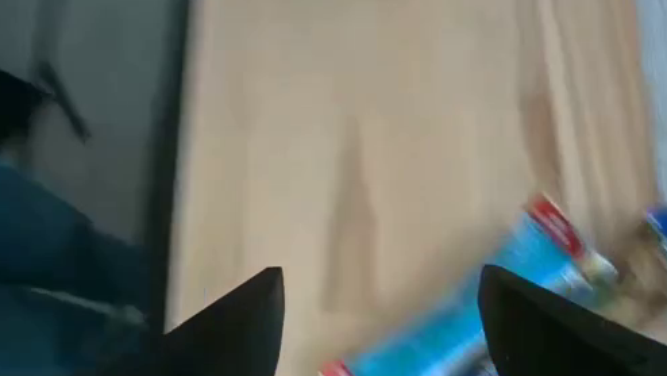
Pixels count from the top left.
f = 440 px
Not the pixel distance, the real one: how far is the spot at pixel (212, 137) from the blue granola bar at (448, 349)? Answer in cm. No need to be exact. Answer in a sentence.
In the real scene, the spot at pixel (212, 137) and the blue granola bar at (448, 349) are separated by 21 cm, point to point.
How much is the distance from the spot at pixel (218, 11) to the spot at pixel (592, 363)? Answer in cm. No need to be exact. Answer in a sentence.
The straight-line distance between the spot at pixel (218, 11) and the spot at pixel (592, 363) is 34 cm.
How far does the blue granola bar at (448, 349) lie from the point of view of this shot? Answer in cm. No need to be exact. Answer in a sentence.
Relative to the camera, the blue granola bar at (448, 349) sits at a depth of 19 cm.
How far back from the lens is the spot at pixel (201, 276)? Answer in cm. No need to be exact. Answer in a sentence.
Looking through the camera, the spot at pixel (201, 276) is about 28 cm away.
